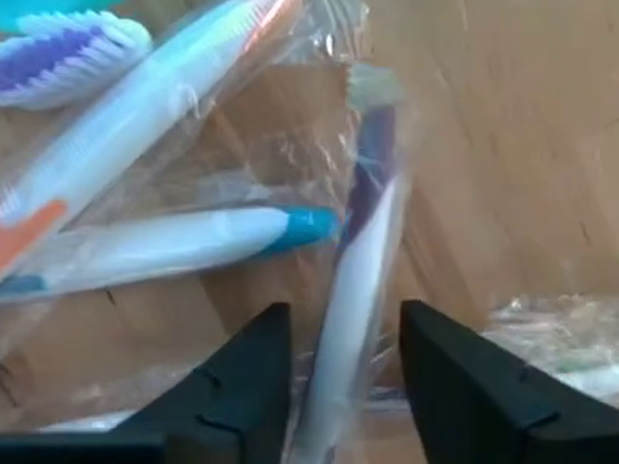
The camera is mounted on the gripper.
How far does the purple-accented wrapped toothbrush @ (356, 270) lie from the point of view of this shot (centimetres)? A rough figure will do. Estimated at 11 cm.
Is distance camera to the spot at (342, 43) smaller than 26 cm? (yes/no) yes
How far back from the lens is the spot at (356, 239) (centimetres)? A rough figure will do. 11 cm, roughly.
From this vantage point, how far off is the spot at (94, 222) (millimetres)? It's roughly 103 mm from the lens.
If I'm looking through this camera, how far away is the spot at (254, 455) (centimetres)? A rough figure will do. Close to 7 cm.
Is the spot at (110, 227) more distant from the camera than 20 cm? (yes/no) no
